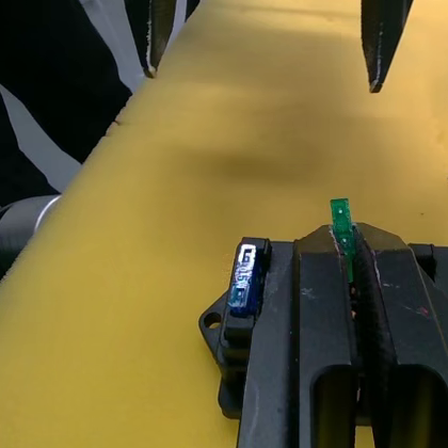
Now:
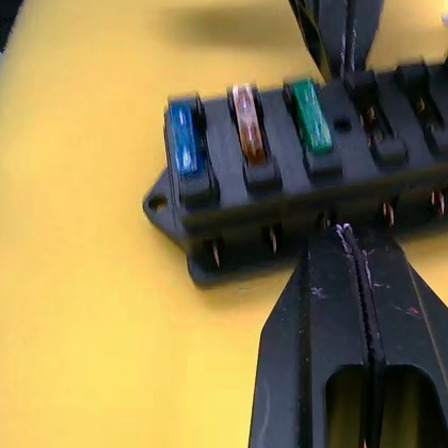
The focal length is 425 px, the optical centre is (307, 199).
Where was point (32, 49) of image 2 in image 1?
[95, 182]
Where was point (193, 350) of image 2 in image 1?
out of view
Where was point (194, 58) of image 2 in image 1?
[223, 199]
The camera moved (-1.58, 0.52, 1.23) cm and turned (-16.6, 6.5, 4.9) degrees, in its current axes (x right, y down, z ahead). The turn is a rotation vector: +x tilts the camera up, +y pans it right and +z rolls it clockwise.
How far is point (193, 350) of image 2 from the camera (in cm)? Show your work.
Match in image 1: out of view, so can't triangulate
Estimated depth ≈ 10.9 cm
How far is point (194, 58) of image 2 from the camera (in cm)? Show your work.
Match in image 1: (223, 199)
Lens distortion: small
With the camera's turn undone = (223, 199) rotated by (16.6, -6.5, -4.9) degrees = (161, 80)
Parallax in x = 161 - 194 = -33 px
Pixels from centre = 161 - 307 = -146 px
Depth = (focal length × move right - pixels from centre × move ahead) / parallax = (425 × (-1.58) - (-146) × 1.23) / (-33) = (-671.5 - (-179.58)) / (-33) = -491.92 / (-33) = 14.9 cm
